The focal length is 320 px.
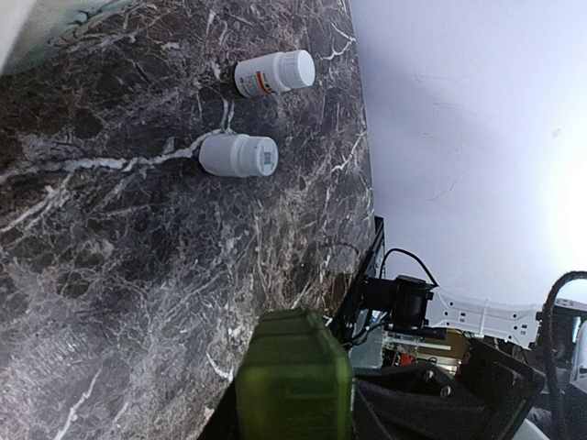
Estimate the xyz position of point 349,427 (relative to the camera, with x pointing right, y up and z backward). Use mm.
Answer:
(15, -47, -60)

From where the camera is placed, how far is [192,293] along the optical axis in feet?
0.71

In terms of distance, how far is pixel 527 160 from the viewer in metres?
0.51

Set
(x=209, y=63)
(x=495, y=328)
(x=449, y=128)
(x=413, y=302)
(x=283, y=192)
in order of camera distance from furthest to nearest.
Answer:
(x=449, y=128) > (x=413, y=302) > (x=495, y=328) > (x=283, y=192) > (x=209, y=63)

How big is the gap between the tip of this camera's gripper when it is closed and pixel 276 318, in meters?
0.03

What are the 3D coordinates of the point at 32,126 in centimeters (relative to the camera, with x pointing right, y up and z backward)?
(-11.9, 4.5, -11.0)

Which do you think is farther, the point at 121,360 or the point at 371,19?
the point at 371,19

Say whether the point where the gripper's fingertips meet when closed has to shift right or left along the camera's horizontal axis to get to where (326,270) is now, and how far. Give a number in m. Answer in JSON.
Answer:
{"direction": "right", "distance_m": 0.054}

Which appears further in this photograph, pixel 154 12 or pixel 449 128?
pixel 449 128

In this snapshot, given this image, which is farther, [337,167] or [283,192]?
[337,167]

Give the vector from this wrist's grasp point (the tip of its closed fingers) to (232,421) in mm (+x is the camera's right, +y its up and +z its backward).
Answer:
(-16, 4, 25)

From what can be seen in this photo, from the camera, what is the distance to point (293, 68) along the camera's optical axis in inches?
8.25

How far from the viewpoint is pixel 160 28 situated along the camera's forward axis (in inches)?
6.52

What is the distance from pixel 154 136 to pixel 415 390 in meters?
0.21

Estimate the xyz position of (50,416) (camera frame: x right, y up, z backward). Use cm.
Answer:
(-13.0, -10.8, -11.6)

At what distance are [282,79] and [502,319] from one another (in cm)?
44.3

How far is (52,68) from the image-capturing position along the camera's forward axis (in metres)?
0.11

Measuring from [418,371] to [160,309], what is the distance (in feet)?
0.54

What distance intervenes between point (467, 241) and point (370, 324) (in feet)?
1.02

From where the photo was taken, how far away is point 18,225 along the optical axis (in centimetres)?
11.0

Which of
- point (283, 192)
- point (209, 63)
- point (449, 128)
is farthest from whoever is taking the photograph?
point (449, 128)

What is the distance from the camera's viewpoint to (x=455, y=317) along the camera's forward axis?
435 millimetres

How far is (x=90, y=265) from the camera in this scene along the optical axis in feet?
0.48

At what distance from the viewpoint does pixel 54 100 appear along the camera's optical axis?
0.387 ft

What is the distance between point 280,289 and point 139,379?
18.0 cm

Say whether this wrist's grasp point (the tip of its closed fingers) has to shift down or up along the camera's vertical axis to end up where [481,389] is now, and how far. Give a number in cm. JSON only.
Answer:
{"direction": "down", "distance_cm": 2.7}

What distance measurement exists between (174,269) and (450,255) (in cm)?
70.3
